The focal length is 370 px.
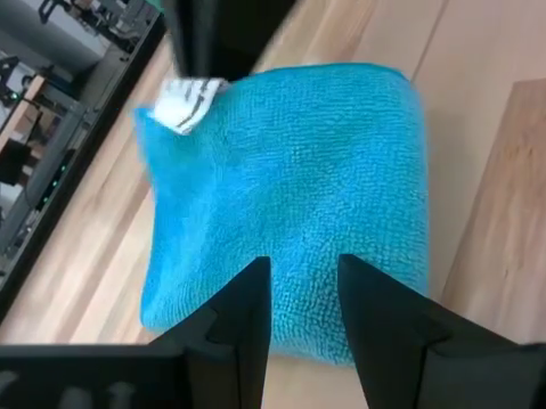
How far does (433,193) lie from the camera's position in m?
0.14

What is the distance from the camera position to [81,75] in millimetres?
4135

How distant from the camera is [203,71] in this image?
0.497ft

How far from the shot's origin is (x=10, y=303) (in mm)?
456

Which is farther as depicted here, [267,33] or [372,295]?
[267,33]

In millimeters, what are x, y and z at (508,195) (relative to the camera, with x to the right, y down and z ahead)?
(76, -3, 119)

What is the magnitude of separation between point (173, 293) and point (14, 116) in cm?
289.7

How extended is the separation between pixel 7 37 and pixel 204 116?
467.4cm

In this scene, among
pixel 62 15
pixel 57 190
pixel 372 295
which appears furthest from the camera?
pixel 62 15

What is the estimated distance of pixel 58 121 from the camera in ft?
9.41

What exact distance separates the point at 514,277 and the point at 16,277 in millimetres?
538

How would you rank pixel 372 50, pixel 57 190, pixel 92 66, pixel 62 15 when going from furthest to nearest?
pixel 92 66
pixel 62 15
pixel 57 190
pixel 372 50

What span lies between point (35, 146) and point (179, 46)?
3111mm

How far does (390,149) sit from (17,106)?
298.0 cm

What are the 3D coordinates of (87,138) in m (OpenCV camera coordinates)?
(-0.254, -0.090, 0.499)

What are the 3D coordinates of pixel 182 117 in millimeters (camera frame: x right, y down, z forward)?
(-37, -35, 151)

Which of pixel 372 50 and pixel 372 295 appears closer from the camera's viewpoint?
pixel 372 295

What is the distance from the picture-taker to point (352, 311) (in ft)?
0.29

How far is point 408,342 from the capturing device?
6.2 cm

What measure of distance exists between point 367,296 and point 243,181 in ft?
0.27

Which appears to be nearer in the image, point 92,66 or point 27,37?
point 27,37

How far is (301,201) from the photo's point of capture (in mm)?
132

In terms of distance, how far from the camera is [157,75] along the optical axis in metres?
0.46
